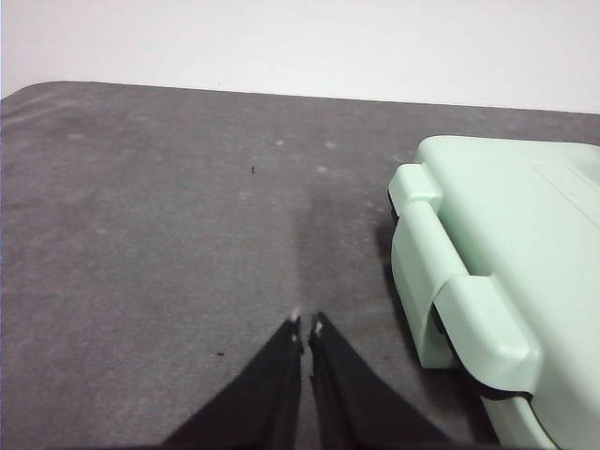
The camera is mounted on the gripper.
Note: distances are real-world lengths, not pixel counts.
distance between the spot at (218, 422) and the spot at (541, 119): 749 millimeters
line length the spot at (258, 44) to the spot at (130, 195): 353 millimeters
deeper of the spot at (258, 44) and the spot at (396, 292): the spot at (258, 44)
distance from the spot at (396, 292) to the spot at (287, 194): 157 millimeters
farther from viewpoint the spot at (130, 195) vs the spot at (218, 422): the spot at (130, 195)
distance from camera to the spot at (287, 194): 418 millimeters
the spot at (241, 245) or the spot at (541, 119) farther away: the spot at (541, 119)
